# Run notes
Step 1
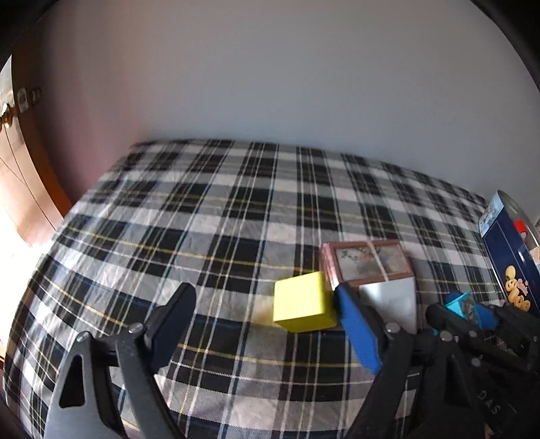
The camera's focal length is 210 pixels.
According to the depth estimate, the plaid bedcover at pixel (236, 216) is 188 mm from the camera.
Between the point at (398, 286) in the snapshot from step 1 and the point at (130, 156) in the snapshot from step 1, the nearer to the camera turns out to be the point at (398, 286) in the snapshot from step 1.
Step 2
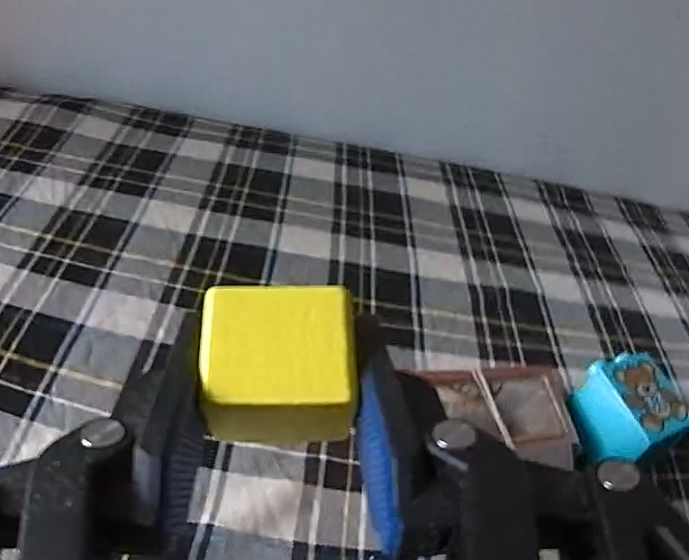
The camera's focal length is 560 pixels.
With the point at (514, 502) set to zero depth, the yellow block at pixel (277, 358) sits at 30 mm.
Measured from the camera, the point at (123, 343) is 199 mm away.
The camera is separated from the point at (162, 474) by 77 mm.
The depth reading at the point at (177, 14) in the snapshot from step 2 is 305 mm.
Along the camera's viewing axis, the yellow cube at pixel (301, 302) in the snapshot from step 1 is 101 mm out.
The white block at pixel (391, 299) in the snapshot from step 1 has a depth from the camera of 100 mm.
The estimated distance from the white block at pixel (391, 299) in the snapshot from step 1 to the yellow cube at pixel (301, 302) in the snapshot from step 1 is 55 mm.
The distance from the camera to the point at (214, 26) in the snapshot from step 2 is 310 mm.
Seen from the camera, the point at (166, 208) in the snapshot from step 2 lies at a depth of 265 mm.
